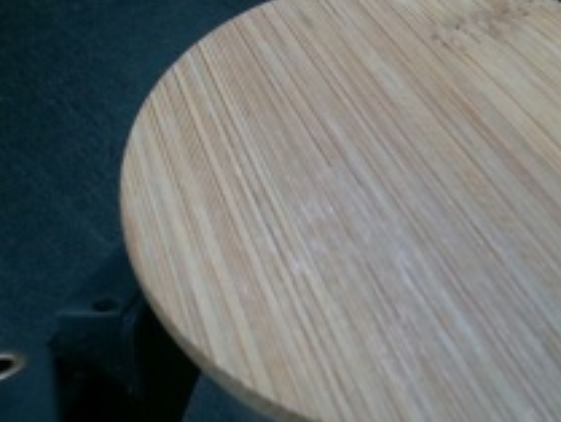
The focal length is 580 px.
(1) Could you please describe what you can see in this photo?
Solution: A flat wooden-looking piece with a rounded edge and fine striped grain fills much of the view. Behind it is a dark blue surface, with a dark part with a small hole at the lower left. A small shiny ring is partly visible at the left edge.
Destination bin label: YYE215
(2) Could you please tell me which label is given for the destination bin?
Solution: The destination bin label is YYE215.
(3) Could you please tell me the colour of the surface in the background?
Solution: Dark blue
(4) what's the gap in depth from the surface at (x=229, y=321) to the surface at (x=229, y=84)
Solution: around 0.021 m
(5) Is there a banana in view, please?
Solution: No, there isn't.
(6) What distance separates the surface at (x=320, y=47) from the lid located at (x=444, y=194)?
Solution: around 0.030 m
